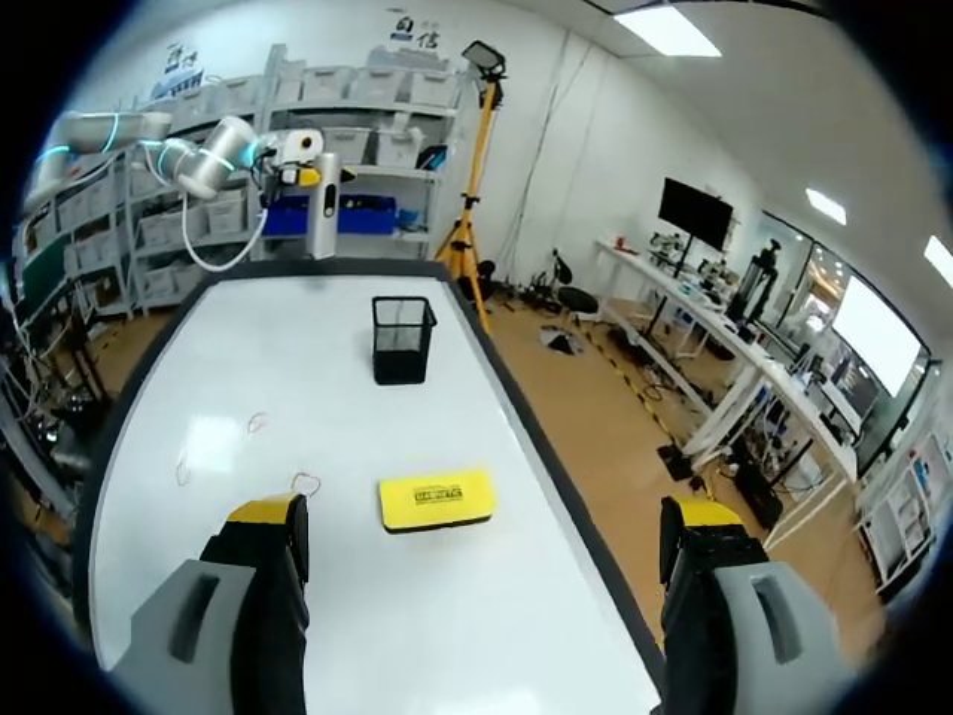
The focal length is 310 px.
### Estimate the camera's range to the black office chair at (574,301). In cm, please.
193.0

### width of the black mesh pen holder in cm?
6.9

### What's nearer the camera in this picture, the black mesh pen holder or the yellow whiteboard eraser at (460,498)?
yellow whiteboard eraser

